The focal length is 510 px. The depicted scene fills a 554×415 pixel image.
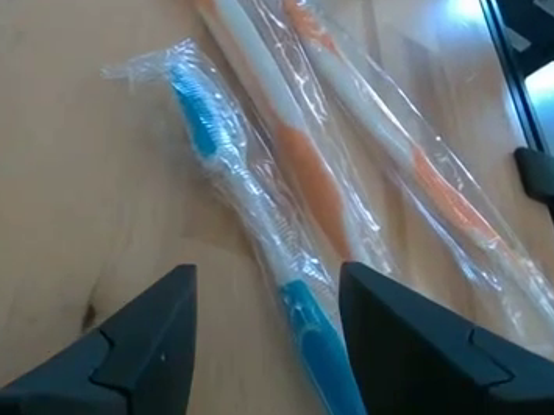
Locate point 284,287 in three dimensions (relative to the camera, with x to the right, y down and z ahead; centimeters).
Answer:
(0.2, 2.1, 13.3)

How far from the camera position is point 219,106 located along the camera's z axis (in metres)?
0.142

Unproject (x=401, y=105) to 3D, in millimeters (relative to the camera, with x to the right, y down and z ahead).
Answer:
(51, -42, 212)

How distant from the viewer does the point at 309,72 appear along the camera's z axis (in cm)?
18.5

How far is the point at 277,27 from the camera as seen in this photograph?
18.6 cm

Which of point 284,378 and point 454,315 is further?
point 284,378

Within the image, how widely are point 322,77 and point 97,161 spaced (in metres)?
0.099

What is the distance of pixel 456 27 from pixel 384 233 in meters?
0.167

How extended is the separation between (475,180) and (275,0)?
11.0 centimetres

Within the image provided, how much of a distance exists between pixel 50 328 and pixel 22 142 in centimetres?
4.3

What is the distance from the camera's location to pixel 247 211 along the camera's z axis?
13.8 cm

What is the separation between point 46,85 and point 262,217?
0.066 metres

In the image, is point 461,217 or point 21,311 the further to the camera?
point 461,217

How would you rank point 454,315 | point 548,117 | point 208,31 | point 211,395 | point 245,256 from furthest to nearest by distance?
point 548,117, point 208,31, point 245,256, point 211,395, point 454,315

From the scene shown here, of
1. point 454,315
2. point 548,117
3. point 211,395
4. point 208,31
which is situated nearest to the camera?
point 454,315

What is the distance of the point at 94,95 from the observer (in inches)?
5.00

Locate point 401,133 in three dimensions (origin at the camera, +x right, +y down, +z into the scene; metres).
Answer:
(0.045, -0.027, 0.190)

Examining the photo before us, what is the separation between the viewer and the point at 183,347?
86 mm

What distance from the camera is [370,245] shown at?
0.154 metres

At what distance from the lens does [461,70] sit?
0.854ft

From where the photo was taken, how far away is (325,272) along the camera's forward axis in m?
0.144

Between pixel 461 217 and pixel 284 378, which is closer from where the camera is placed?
pixel 284 378

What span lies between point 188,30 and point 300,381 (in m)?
0.110
